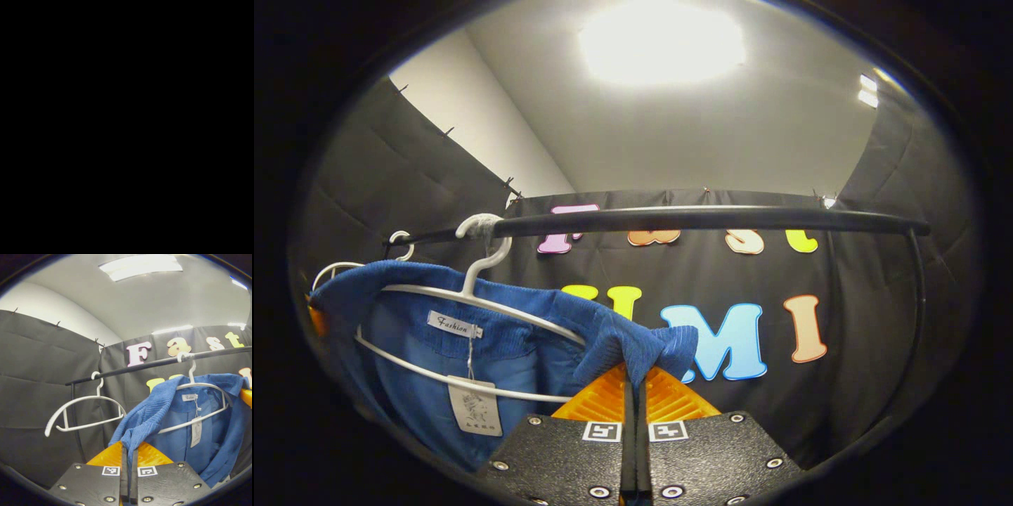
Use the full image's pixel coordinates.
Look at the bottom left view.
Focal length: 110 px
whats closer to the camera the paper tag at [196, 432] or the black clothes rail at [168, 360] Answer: the paper tag
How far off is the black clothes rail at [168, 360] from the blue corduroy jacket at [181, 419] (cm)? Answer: 17.3cm
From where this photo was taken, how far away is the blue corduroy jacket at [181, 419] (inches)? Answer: 7.9in
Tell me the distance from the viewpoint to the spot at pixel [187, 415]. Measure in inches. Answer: 8.3in
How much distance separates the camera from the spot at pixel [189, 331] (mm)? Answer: 967mm
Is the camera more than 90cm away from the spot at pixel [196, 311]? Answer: yes
